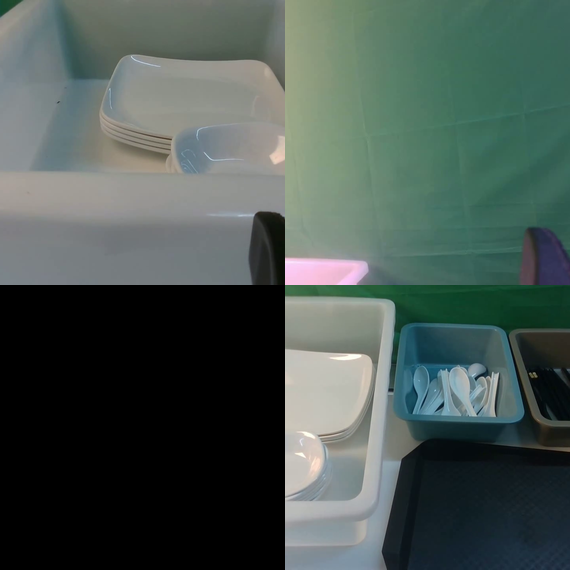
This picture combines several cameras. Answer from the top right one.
Prompt: What's the distance to pixel [558, 74] from the camera position, in mm?
Response: 671 mm

Prompt: What distance is pixel [466, 166] from the camera at, in mm?
Response: 734 mm

Prompt: how far away is pixel [297, 76] from the camera in this shot
(in mm)
Response: 844 mm

